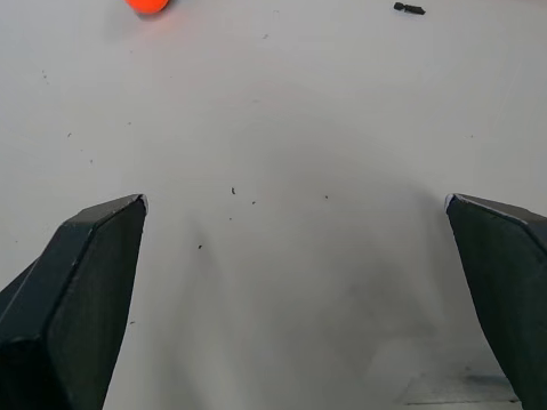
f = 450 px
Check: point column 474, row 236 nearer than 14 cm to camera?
yes
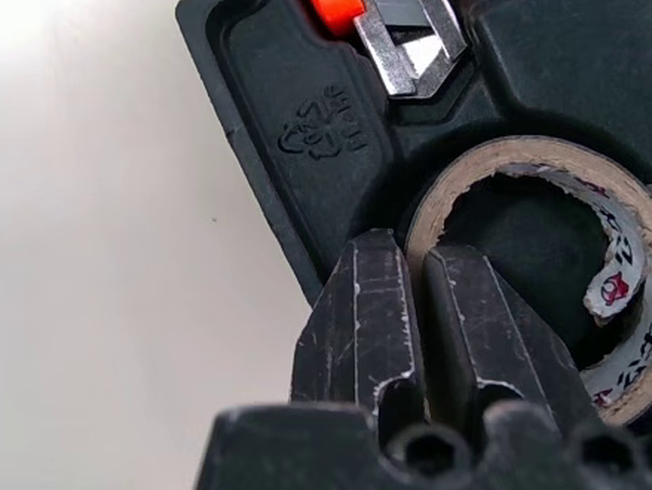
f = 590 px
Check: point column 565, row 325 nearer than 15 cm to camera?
yes
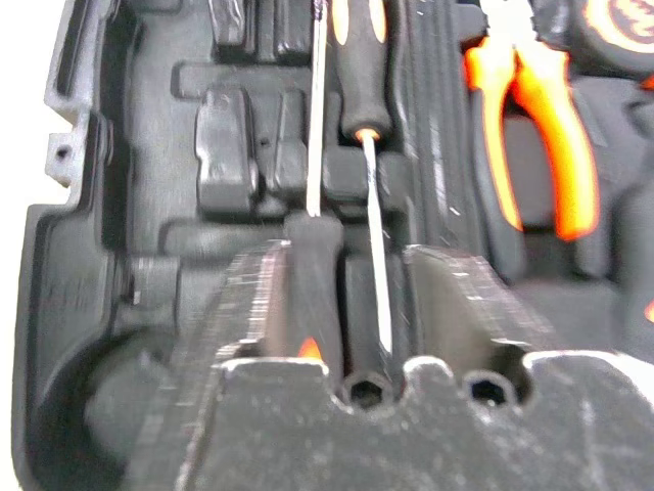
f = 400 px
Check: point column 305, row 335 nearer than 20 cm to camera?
yes
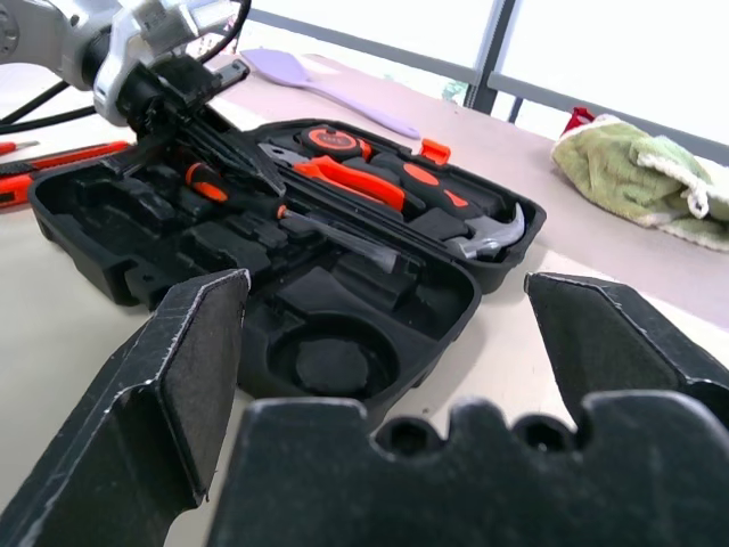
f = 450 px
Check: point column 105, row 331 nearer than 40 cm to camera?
yes
